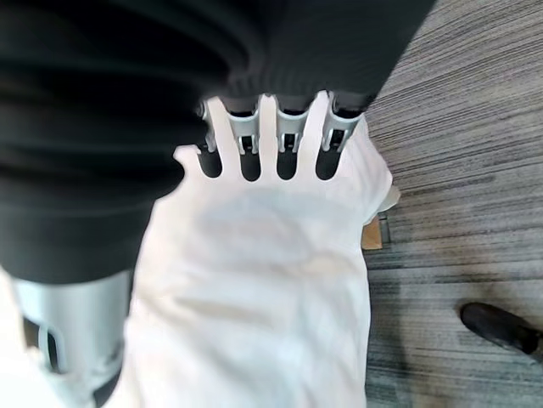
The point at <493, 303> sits 56 centimetres from the camera.
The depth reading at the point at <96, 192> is 6 centimetres.
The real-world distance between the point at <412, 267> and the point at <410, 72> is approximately 53 centimetres.
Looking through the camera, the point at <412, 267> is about 66 centimetres away.
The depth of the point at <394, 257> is 68 centimetres.
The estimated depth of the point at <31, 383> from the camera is 17 centimetres.
